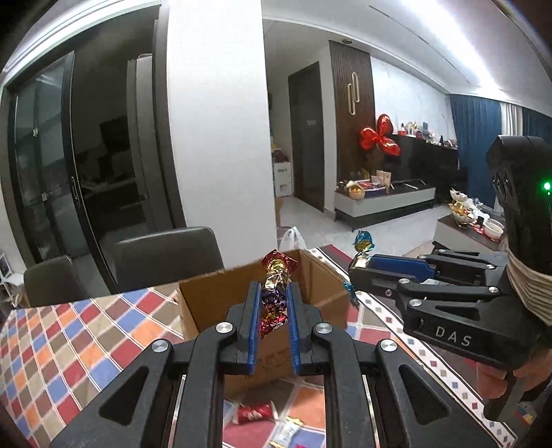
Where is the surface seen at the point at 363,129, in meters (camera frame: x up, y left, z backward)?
(1.255, -1.078, -2.155)

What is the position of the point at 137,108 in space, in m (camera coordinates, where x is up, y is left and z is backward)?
(0.838, 0.908, -1.010)

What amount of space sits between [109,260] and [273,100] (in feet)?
11.866

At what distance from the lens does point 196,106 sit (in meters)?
0.982

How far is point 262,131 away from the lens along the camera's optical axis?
1.187 metres

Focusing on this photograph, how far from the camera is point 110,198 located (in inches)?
75.90

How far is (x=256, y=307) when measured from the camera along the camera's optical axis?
0.097 metres

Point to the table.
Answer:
[86,331]

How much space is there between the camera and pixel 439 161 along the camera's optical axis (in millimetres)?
2772

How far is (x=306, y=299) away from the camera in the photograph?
0.412 metres

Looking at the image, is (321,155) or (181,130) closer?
(181,130)

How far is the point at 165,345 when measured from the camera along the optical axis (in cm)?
6.4

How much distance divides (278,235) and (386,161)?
6.231ft

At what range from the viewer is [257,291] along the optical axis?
0.367 ft

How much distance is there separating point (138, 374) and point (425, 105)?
4204mm

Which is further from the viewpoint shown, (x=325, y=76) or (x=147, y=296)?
(x=325, y=76)

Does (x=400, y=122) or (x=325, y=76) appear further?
(x=400, y=122)

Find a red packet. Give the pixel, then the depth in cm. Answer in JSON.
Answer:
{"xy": [254, 411], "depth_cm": 22.7}

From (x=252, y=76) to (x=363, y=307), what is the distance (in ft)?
4.242
